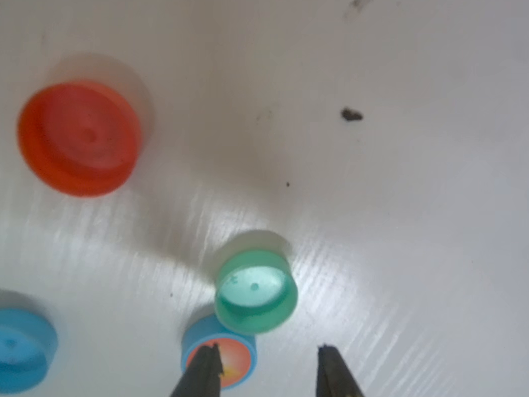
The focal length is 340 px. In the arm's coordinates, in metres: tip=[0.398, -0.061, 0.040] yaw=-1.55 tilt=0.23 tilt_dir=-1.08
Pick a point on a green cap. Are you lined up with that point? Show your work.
Green cap: pixel (254, 282)
Going straight down, the gripper lands at: (259, 320)
Offset right in the image ≈ 0.000 m
Offset up in the image ≈ 0.011 m
Image right, in the arm's axes = (cos(yaw), sin(yaw)) = (cos(-1.55), sin(-1.55)) = (0.021, -1.000)
Image up, in the arm's axes = (-sin(yaw), cos(yaw)) = (1.000, 0.021)
Move = offset right × image right + offset up × image up = 0.000 × (0.021, -1.000) + 0.011 × (1.000, 0.021) = (0.011, 0.000) m
Goal = tip + move = (0.398, -0.061) + (0.011, 0.000) = (0.409, -0.061) m
Length of the move = √(0.011² + 0.000²) = 0.011 m
Lined up (within 0.02 m)? 0.011 < 0.02, so yes
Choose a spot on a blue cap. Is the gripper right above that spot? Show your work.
Blue cap: pixel (3, 353)
Going straight down, the gripper lands at: (259, 320)
Offset right in the image ≈ -0.080 m
Offset up in the image ≈ -0.006 m
Image right, in the arm's axes = (cos(yaw), sin(yaw)) = (cos(-1.55), sin(-1.55)) = (0.021, -1.000)
Image up, in the arm's axes = (-sin(yaw), cos(yaw)) = (1.000, 0.021)
Move = offset right × image right + offset up × image up = -0.080 × (0.021, -1.000) + (-0.006) × (1.000, 0.021) = (-0.008, 0.080) m
Goal = tip + move = (0.398, -0.061) + (-0.008, 0.080) = (0.390, 0.019) m
Length of the move = √((-0.008)² + 0.080²) = 0.080 m
Lined up (within 0.02 m)? 0.080 ≥ 0.02, so no
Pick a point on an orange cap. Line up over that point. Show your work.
Orange cap: pixel (80, 135)
Going straight down, the gripper lands at: (259, 320)
Offset right in the image ≈ -0.044 m
Offset up in the image ≈ 0.059 m
Image right, in the arm's axes = (cos(yaw), sin(yaw)) = (cos(-1.55), sin(-1.55)) = (0.021, -1.000)
Image up, in the arm's axes = (-sin(yaw), cos(yaw)) = (1.000, 0.021)
Move = offset right × image right + offset up × image up = -0.044 × (0.021, -1.000) + 0.059 × (1.000, 0.021) = (0.058, 0.045) m
Goal = tip + move = (0.398, -0.061) + (0.058, 0.045) = (0.456, -0.016) m
Length of the move = √(0.058² + 0.045²) = 0.073 m
Lined up to begin with (within 0.02 m)? 0.073 ≥ 0.02, so no
